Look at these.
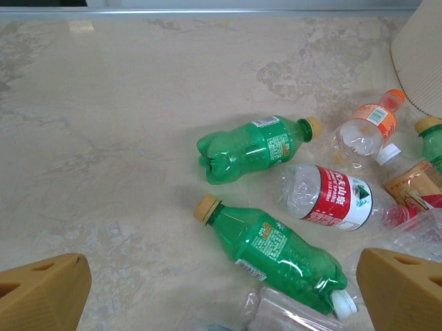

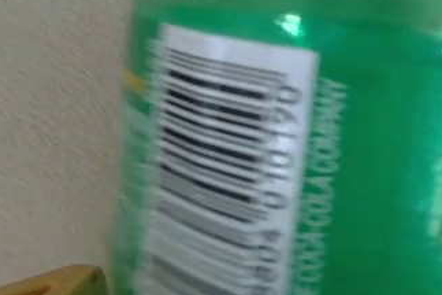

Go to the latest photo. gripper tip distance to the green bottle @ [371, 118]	0.052 metres
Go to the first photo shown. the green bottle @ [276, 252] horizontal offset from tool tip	Right: 0.053 metres
